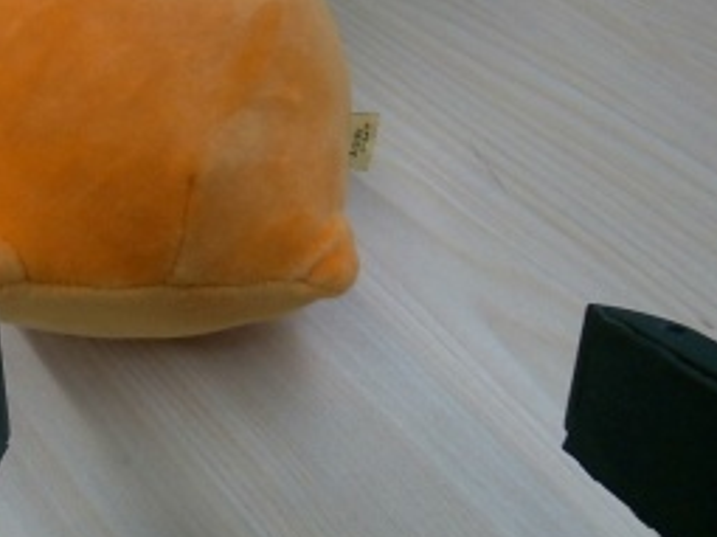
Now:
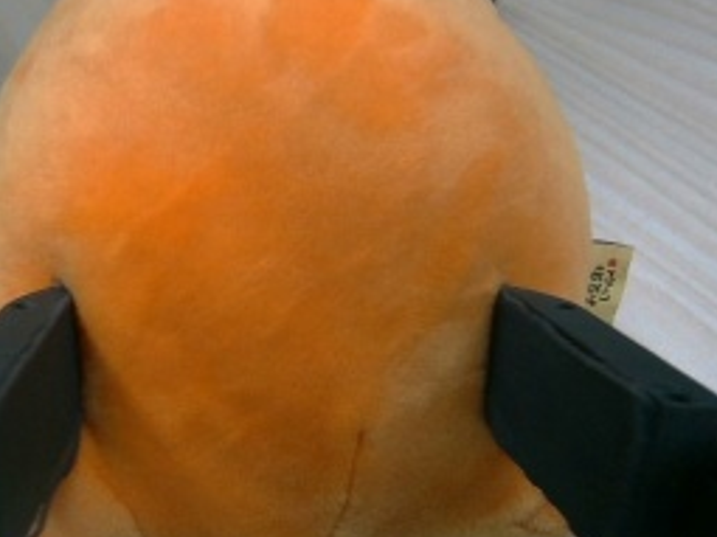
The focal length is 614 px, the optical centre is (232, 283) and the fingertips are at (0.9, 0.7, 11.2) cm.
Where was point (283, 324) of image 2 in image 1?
[135, 93]
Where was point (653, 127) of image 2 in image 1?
[412, 66]
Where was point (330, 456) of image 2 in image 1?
[170, 195]
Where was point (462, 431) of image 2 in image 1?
[263, 195]
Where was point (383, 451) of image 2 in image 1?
[208, 194]
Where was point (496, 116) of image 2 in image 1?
out of view
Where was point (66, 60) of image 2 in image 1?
out of view
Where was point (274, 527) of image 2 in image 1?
[129, 261]
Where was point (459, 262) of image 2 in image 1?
[256, 69]
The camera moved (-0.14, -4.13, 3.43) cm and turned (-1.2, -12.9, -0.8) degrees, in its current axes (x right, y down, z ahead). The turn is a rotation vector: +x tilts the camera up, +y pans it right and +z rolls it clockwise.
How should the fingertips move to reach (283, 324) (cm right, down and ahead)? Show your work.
In image 1: (135, 93)
Lens distortion: small
Corrected for the turn = (135, 93) rotated by (1.2, 12.9, 0.8) degrees = (277, 80)
Parallax in y = 80 − 324 = -244 px
Pixels from centre = 80 − 283 = -203 px
Depth = (focal length × move down − pixels from centre × move ahead) / parallax = (614 × (-4.13) − (-203) × 3.43) / (-244) = (-2535.82 − (-696.29)) / (-244) = -1839.53 / (-244) = 7.5 cm
Right of the camera = (x − centre x) × depth / focal length = (283 − 232) × 7.5 / 614 = 0.6 cm
Down from the camera = (y − centre y) × depth / focal length = (324 − 283) × 7.5 / 614 = 0.5 cm
From the fingertips = (right, down, depth) − fingertips = (0.6, 0.5, 7.5) − (0.9, 0.7, 11.2) = (-0.3, -0.2, -3.7) cm
Between the fingers? maybe
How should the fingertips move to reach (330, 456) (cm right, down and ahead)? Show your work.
In image 1: (170, 195)
Lens distortion: small
Corrected for the turn = (170, 195) rotated by (1.2, 12.9, 0.8) degrees = (310, 182)
Parallax in y = 182 − 456 = -274 px
Pixels from centre = 182 − 283 = -101 px
Depth = (focal length × move down − pixels from centre × move ahead) / parallax = (614 × (-4.13) − (-101) × 3.43) / (-274) = (-2535.82 − (-346.43)) / (-274) = -2189.39 / (-274) = 8.0 cm
Right of the camera = (x − centre x) × depth / focal length = (330 − 232) × 8.0 / 614 = 1.3 cm
Down from the camera = (y − centre y) × depth / focal length = (456 − 283) × 8.0 / 614 = 2.3 cm
From the fingertips = (right, down, depth) − fingertips = (1.3, 2.3, 8.0) − (0.9, 0.7, 11.2) = (0.4, 1.6, -3.2) cm
Between the fingers? maybe
